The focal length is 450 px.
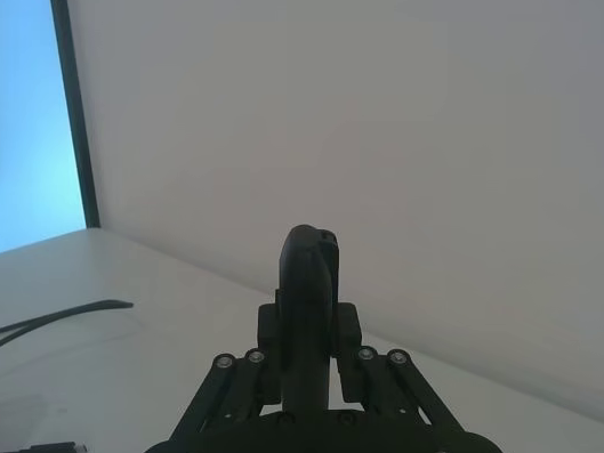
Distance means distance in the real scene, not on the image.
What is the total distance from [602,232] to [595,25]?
0.14 m

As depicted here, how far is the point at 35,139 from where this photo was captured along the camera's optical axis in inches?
37.04

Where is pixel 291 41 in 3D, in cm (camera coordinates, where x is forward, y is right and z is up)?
(43.8, -1.0, 18.2)

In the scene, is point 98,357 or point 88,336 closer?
point 98,357

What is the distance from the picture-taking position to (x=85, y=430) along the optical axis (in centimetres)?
31.5

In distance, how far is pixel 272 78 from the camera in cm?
46.4

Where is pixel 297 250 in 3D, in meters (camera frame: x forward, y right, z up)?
(0.148, -0.002, -0.008)

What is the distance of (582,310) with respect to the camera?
0.35 m

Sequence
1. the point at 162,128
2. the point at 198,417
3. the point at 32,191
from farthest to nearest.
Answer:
the point at 32,191 → the point at 162,128 → the point at 198,417

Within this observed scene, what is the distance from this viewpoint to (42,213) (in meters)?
1.01

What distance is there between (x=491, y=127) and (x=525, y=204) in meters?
0.07

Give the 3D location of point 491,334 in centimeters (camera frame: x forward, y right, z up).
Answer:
(39.9, 16.6, -9.5)

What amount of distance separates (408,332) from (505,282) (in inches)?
4.37

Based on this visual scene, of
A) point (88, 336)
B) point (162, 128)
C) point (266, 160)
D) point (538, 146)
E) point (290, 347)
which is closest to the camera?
point (290, 347)

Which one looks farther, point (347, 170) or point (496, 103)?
point (347, 170)

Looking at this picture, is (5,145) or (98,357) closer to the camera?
(98,357)

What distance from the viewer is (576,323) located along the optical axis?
355 mm

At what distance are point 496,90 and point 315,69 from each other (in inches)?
6.59

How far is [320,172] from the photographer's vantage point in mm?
461

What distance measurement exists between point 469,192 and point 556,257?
8.2cm

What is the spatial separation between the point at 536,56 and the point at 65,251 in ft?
1.99

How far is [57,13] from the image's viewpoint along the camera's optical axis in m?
0.65

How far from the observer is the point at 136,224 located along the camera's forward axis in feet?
2.25
